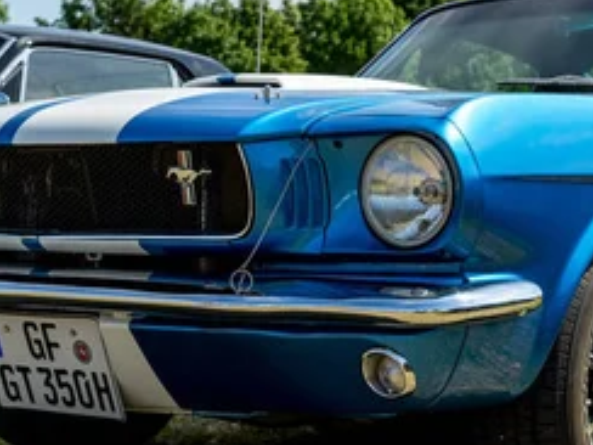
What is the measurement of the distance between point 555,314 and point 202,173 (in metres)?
0.79

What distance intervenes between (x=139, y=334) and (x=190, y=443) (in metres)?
1.53

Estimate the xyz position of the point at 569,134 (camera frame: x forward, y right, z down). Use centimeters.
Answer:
(289, 59, -19)

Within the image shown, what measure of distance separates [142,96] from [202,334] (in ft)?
2.53

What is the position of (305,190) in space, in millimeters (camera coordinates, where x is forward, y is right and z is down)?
(2747, 18, -64)

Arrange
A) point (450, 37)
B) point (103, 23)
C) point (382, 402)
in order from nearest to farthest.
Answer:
point (382, 402) < point (450, 37) < point (103, 23)

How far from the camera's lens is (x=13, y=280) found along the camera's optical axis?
309 centimetres

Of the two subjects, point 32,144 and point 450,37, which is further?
point 450,37

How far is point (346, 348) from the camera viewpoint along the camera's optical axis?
104 inches

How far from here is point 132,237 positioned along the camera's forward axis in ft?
9.64

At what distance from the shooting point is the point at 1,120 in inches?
128

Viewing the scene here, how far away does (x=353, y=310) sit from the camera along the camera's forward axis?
2576 millimetres

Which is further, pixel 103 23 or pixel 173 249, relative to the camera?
pixel 103 23

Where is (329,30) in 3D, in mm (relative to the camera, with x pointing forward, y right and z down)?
(48005, 1163, -6762)

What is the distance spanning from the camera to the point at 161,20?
42067mm

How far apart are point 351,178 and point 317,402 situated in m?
0.45

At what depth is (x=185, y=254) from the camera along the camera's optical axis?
2874 millimetres

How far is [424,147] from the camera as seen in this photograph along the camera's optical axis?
2669 mm

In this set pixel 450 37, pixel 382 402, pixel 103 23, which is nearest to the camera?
pixel 382 402

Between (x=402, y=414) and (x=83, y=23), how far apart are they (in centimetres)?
4031

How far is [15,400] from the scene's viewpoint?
3.14 meters

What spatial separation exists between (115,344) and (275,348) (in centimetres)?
38

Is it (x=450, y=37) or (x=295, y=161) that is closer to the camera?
(x=295, y=161)
